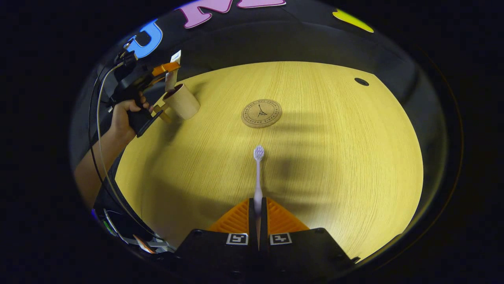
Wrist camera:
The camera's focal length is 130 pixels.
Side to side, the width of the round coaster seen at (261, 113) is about 9.1 centimetres.
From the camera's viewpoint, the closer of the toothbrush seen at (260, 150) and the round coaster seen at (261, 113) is the toothbrush.
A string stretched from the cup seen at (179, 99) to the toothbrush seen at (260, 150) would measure 26.8 centimetres.
